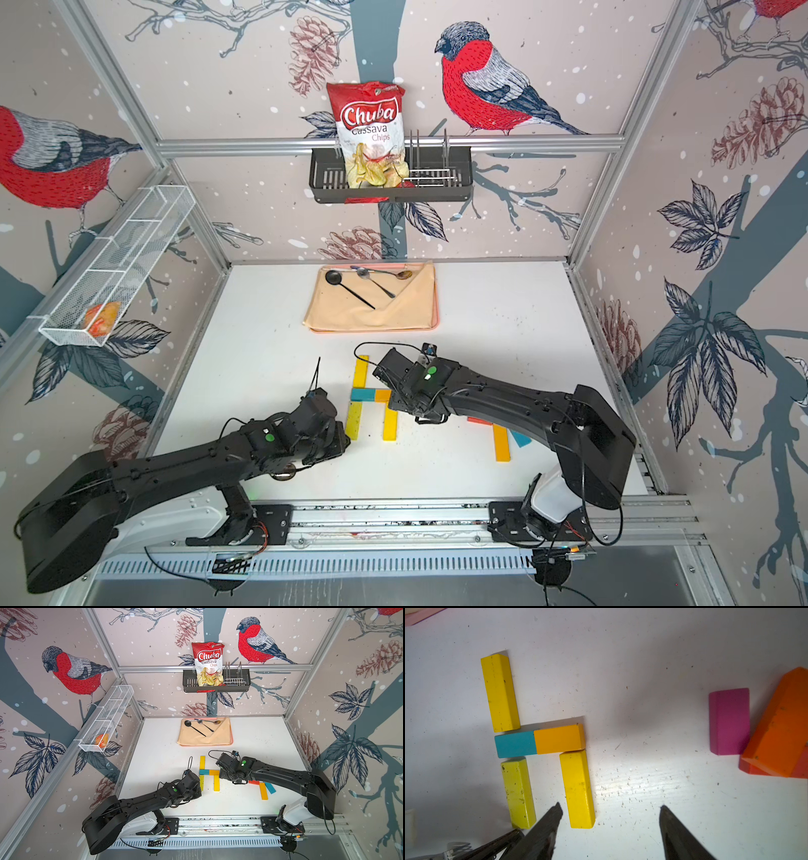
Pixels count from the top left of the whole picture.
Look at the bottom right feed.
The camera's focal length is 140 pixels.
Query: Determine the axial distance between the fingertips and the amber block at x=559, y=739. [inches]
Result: Still 3.3 in.
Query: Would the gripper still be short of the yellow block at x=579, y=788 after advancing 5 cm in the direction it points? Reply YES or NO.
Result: YES
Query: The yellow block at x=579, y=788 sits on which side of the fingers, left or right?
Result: Left, no doubt.
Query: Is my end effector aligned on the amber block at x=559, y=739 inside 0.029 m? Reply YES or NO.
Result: NO
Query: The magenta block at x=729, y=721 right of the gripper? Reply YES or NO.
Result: YES
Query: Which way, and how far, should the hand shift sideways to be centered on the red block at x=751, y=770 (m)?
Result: That's 0.142 m right.
